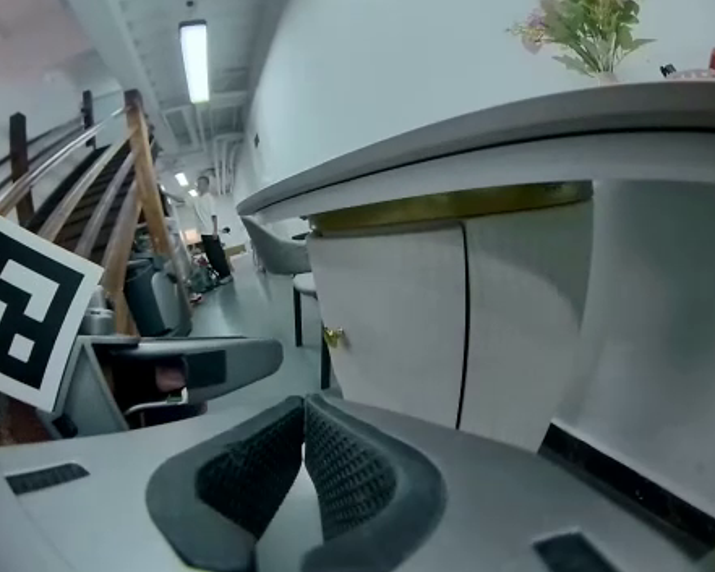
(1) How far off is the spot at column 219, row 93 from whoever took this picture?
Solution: 2.242 m
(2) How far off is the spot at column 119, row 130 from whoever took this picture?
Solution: 2.374 m
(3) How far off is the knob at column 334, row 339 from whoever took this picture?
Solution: 0.303 m
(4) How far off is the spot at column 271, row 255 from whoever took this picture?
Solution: 0.950 m
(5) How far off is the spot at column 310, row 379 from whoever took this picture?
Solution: 1.164 m
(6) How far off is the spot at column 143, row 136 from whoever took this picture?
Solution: 1.563 m
